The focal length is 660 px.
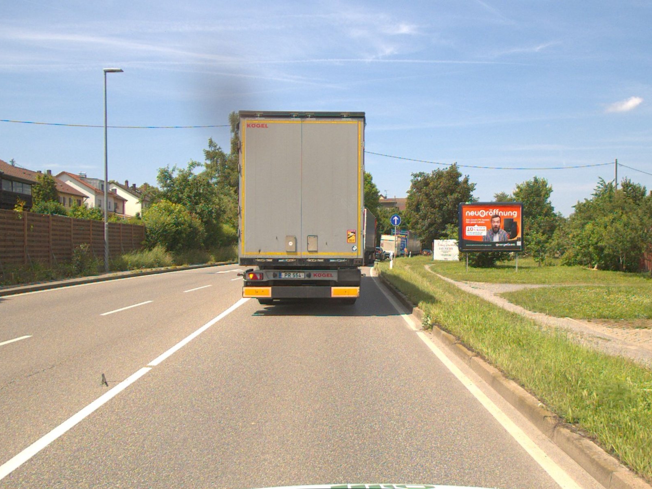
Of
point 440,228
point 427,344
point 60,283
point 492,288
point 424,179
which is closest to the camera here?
point 427,344

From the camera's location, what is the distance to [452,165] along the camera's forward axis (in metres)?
63.5

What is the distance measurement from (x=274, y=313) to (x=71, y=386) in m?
7.14

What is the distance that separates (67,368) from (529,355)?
17.8 feet

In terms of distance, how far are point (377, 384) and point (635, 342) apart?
8147 mm

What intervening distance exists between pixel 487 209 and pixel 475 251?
2516 mm

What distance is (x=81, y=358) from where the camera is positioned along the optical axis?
28.3ft

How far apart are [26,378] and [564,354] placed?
6021 mm

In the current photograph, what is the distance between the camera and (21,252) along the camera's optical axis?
2112 centimetres

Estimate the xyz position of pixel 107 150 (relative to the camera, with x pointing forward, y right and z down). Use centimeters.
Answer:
(2774, -910, -375)

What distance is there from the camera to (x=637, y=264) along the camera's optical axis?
4094 cm

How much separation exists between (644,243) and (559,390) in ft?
113

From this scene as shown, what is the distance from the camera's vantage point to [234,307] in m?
15.3

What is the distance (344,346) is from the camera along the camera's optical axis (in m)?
9.59

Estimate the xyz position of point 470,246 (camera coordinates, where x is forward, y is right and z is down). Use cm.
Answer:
(3921, 867, 12)

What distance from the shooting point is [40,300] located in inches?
649

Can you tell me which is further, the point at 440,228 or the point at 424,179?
the point at 424,179

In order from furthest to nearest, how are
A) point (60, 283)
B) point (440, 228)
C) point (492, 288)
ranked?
1. point (440, 228)
2. point (492, 288)
3. point (60, 283)

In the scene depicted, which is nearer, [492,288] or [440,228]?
[492,288]

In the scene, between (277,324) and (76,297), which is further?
(76,297)

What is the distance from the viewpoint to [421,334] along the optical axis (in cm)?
1075

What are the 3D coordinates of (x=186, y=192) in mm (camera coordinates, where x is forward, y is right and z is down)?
(42794, -8975, -3182)

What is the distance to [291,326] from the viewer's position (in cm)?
1175
